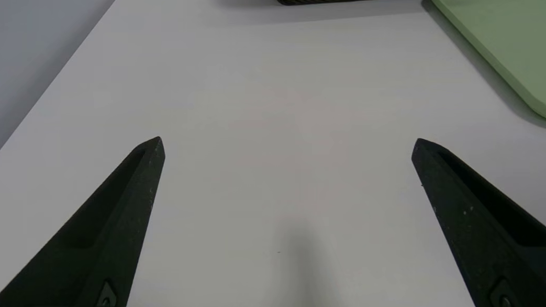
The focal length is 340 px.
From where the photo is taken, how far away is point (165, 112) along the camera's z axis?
0.300 meters

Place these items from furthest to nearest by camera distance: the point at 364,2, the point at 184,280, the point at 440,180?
the point at 364,2 > the point at 184,280 > the point at 440,180

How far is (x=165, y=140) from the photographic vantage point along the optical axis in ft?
0.894

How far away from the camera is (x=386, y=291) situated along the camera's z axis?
176mm

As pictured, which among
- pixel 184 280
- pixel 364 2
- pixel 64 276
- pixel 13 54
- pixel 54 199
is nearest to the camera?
pixel 64 276

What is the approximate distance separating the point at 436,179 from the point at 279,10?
1.264 ft

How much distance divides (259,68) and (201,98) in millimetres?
70

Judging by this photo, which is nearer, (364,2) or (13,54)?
(13,54)

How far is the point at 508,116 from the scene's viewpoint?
0.265m

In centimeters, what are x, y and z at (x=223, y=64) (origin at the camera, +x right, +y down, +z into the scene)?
(-5.2, -9.2, 35.1)

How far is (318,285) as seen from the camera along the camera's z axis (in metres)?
0.180

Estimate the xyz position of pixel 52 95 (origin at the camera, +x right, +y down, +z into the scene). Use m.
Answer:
(-0.225, -0.059, 0.334)

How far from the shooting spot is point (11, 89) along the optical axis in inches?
12.36

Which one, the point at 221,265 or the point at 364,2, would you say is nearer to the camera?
the point at 221,265

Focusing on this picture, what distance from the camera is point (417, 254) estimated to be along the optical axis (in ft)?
0.622

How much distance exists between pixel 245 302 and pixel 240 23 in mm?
341

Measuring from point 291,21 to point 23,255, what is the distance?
35.5 cm

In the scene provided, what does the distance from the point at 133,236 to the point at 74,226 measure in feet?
0.052

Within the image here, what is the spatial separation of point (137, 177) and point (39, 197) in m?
0.196

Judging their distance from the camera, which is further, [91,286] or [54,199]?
[54,199]

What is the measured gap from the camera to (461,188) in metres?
0.093

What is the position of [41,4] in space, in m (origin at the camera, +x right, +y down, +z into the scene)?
(-0.258, -0.166, 0.365)

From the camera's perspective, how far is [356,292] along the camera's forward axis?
0.579 feet
